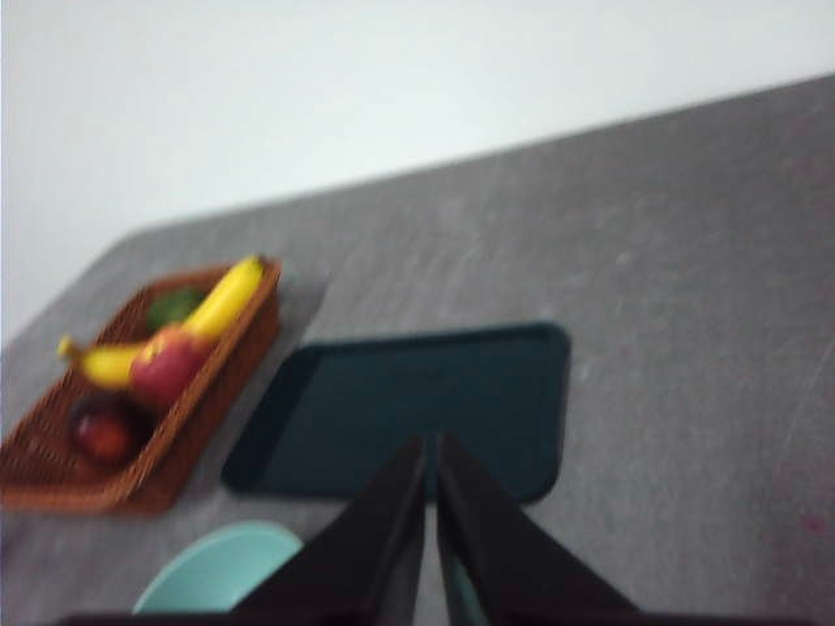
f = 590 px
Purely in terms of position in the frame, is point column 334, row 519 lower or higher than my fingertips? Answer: Lower
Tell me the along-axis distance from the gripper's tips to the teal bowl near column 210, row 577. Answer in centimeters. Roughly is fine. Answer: 17 centimeters
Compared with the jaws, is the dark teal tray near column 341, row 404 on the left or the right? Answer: Left
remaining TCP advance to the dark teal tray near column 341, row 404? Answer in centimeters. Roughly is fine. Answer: 33 centimeters
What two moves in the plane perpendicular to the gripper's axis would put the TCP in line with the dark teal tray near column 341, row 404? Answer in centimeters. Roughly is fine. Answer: 7 centimeters left, then 18 centimeters down
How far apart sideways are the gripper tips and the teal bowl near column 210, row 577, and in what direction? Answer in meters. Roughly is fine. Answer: 0.13 meters left
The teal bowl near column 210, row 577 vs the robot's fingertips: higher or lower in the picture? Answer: Lower
